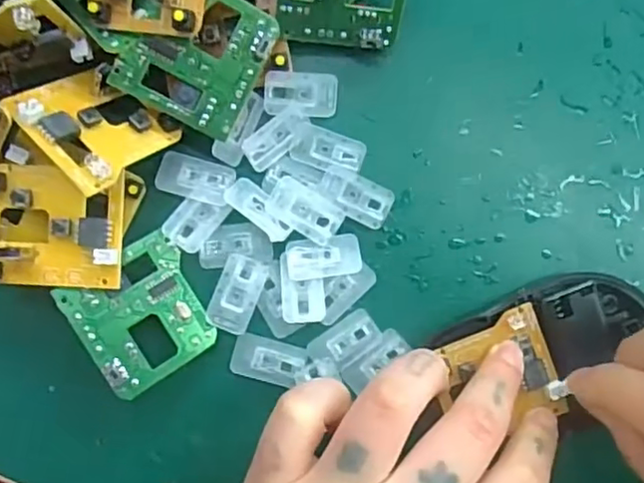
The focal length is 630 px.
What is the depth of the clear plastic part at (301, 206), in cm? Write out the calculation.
Edges: (271, 189), (337, 231)
Real size ≈ 2.9 cm
Apparent size = √((337 − 271)² + (231 − 189)²) = 78 px
Depth = focal length × real size / apparent size = 630 × 2.9 / 78 = 23.4 cm
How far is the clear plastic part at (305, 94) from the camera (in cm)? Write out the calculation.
Edges: (263, 91), (338, 96)
Real size ≈ 2.7 cm
Apparent size = √((338 − 263)² + (96 − 91)²) = 75 px
Depth = focal length × real size / apparent size = 630 × 2.7 / 75 = 22.7 cm
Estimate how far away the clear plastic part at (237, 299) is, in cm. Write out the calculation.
Edges: (252, 258), (222, 329)
Real size ≈ 2.9 cm
Apparent size = √((252 − 222)² + (329 − 258)²) = 77 px
Depth = focal length × real size / apparent size = 630 × 2.9 / 77 = 23.7 cm
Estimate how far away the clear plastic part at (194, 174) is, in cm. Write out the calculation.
Edges: (158, 166), (230, 186)
Real size ≈ 2.8 cm
Apparent size = √((230 − 158)² + (186 − 166)²) = 75 px
Depth = focal length × real size / apparent size = 630 × 2.8 / 75 = 23.5 cm
